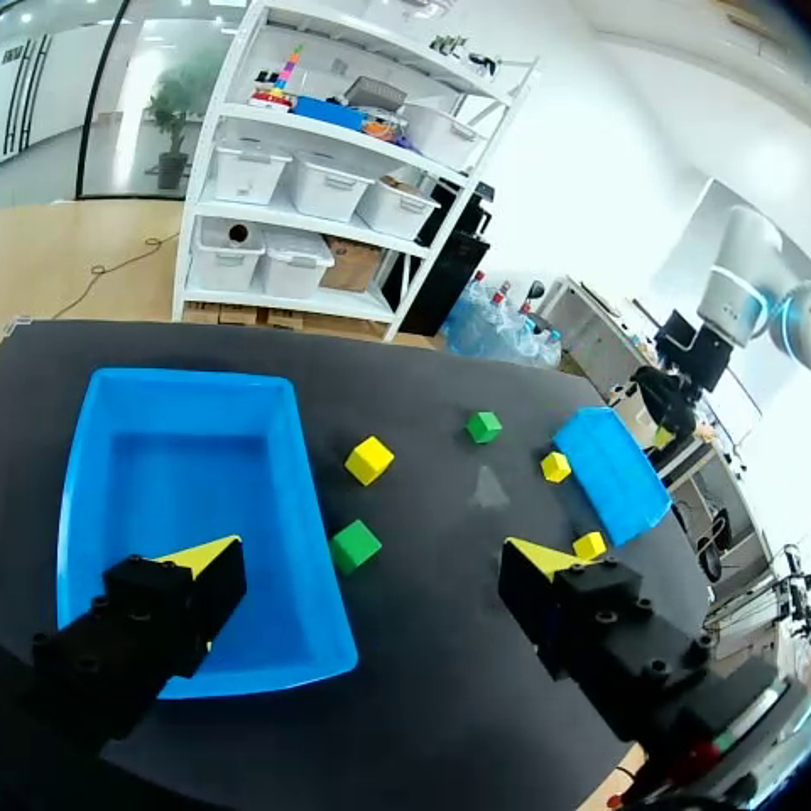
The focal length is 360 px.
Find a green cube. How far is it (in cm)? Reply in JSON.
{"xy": [352, 544], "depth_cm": 26.8}
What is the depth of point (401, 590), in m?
0.280
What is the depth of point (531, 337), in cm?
176.6
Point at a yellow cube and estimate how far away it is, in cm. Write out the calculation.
Location: (372, 457)
Endpoints: (353, 475), (385, 444)
Size in pixels = sqrt((385 - 353)^2 + (475 - 444)^2) = 45 px
Physical size: about 4.2 cm
Distance = focal length * physical size / size in pixels = 360 * 4.2 / 45 = 33.6 cm
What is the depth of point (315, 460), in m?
0.339
